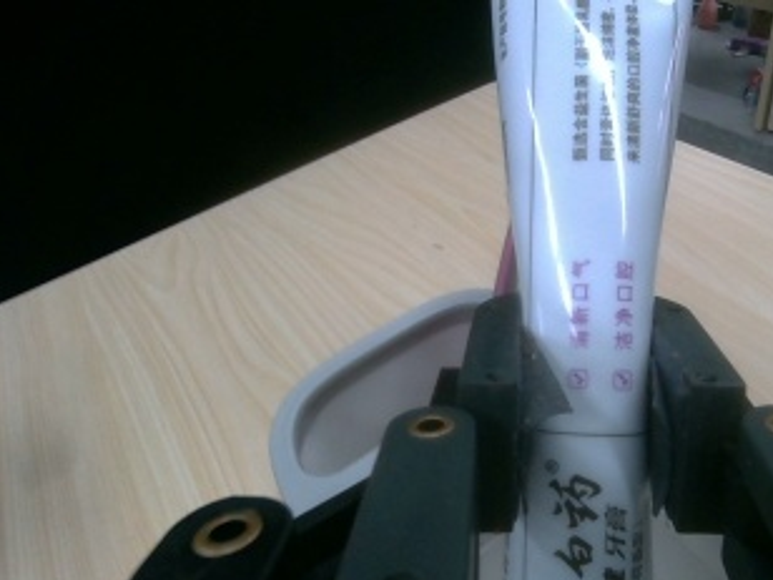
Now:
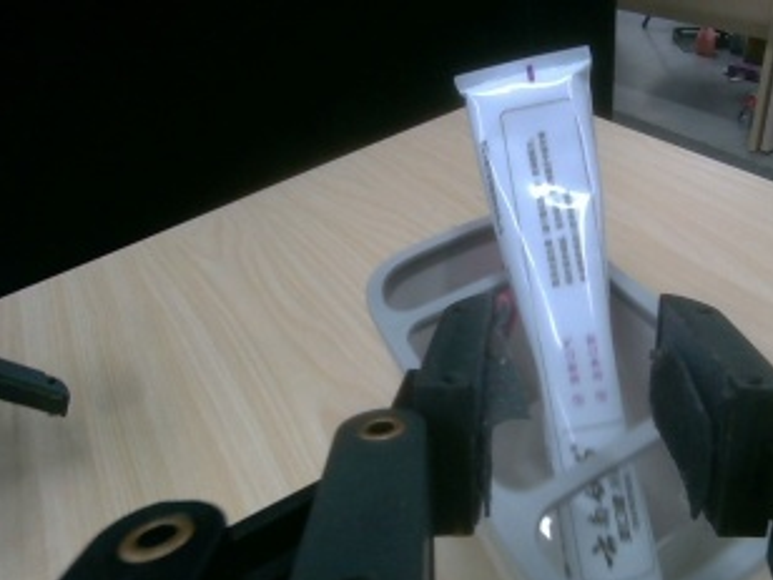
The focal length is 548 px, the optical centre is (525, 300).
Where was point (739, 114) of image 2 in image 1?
[744, 91]
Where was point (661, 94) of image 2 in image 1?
hidden
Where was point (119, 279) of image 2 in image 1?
[57, 314]
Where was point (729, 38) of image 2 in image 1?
[732, 10]
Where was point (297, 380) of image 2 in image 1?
[253, 446]
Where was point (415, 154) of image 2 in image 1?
[395, 157]
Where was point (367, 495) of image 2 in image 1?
on the gripper
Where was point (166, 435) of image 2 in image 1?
[96, 520]
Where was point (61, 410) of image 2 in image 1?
out of view
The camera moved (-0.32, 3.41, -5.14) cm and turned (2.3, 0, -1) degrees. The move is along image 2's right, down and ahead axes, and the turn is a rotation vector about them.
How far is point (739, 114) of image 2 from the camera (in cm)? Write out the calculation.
In image 1: (744, 91)
Lens distortion: small
With the camera's turn undone = (744, 91) rotated by (-2.3, 0, 1) degrees = (744, 120)
Shift in y = 120 - 114 = 6 px, too small to triangulate
Depth by eye ~ 185.5 cm
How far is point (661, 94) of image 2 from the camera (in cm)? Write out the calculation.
In image 1: hidden, so can't triangulate
Depth by eye ~ 203.5 cm
